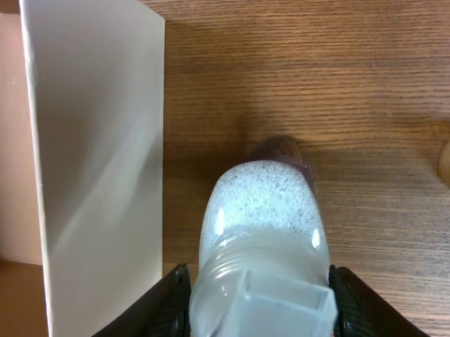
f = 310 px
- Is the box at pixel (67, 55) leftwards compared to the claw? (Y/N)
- Y
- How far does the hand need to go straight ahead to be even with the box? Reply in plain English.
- 1.6 in in the pointing direction.
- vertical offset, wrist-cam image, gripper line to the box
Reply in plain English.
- I'd say 2.5 in up.
